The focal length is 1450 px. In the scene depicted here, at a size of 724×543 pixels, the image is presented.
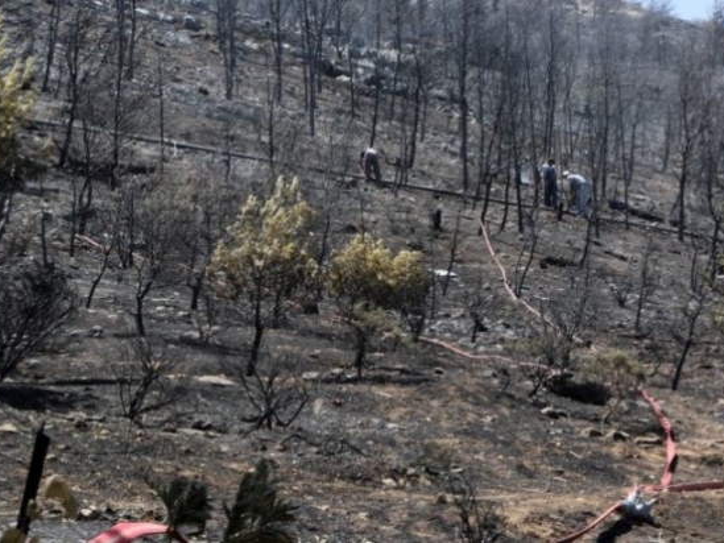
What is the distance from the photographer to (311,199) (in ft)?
105

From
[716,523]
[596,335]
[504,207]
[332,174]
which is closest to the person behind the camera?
[716,523]

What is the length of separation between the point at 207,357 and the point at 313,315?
247 inches

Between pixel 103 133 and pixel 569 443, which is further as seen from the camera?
pixel 103 133

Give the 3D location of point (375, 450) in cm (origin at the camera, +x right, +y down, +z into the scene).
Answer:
(14, 184, 1497)

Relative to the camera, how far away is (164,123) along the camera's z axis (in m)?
44.8

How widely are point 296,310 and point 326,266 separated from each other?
126 cm

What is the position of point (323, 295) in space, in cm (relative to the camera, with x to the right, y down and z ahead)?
(-71, 45, 2694)

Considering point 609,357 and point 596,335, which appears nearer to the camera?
point 609,357

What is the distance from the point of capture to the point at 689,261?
42.1 metres

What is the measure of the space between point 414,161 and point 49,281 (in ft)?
116

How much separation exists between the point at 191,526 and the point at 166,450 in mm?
6835

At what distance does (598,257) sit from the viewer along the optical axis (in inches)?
1548

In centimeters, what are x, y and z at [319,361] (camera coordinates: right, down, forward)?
(-60, 129, 2065)

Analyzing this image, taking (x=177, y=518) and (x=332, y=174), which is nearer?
(x=177, y=518)

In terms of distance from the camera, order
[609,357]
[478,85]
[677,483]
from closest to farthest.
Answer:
1. [677,483]
2. [609,357]
3. [478,85]

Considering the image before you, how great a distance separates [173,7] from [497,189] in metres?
27.4

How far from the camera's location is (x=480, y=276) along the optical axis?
33557mm

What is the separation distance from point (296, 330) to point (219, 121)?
83.6ft

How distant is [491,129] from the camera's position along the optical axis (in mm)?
56948

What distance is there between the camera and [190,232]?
24.9m

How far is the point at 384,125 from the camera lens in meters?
57.9

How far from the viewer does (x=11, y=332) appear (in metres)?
15.5
